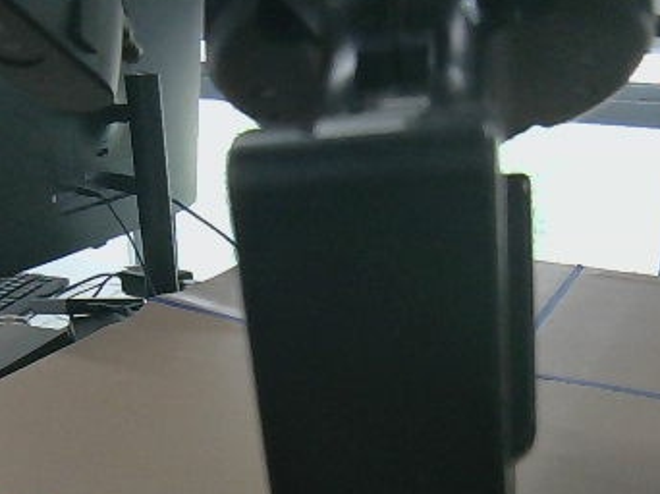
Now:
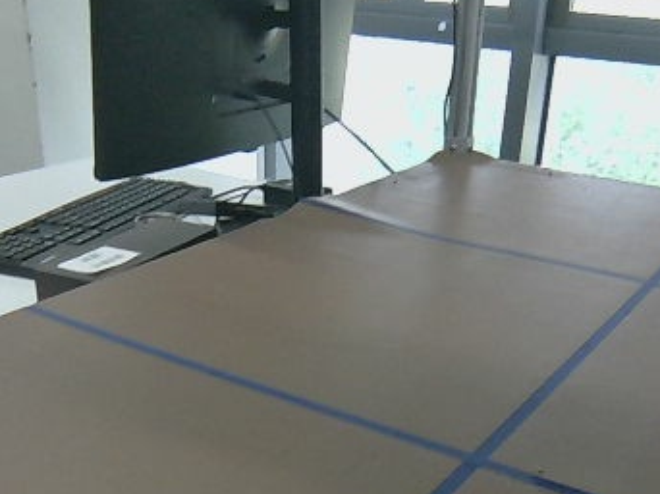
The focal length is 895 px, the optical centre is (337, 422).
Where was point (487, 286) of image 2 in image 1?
hidden
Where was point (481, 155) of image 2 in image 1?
hidden
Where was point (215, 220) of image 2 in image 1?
[67, 320]
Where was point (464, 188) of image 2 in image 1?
hidden
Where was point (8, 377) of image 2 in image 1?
out of view
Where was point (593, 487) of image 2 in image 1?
out of view
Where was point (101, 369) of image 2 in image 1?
out of view
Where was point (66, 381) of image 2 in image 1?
out of view
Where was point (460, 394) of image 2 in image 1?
out of view
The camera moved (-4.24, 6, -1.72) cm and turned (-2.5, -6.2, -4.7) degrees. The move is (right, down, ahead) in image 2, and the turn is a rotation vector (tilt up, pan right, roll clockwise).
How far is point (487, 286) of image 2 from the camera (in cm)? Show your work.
Match in image 1: hidden, so can't triangulate
Estimated depth ≈ 81.0 cm
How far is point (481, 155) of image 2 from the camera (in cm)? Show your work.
Match in image 1: hidden, so can't triangulate
Estimated depth ≈ 126.0 cm
